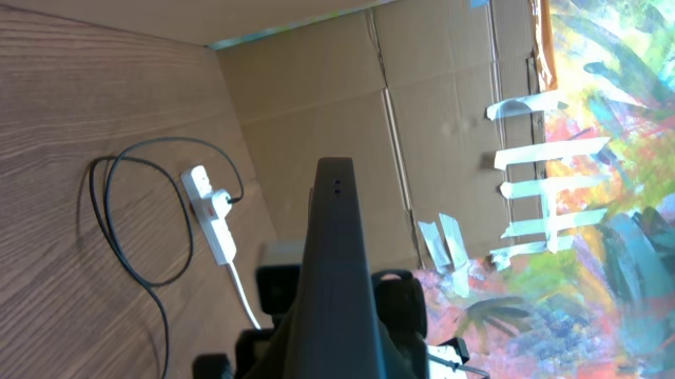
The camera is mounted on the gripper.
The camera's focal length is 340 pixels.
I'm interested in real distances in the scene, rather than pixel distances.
Prompt: Estimate the distance that separates pixel <454, 35> and pixel <94, 153>.
Response: It comes to 86.4 cm.

Prompt: What's the depth to pixel <444, 105>?
Response: Approximately 97.0 cm.

Prompt: is pixel <105, 39> further away than 80 cm from cam
True or false?
Response: false

Prompt: What's the distance to pixel <454, 35> from the camera position?
Response: I'd say 91.1 cm.

Prompt: How far does the camera sit from pixel <94, 153>?
Response: 45.2 cm, roughly.

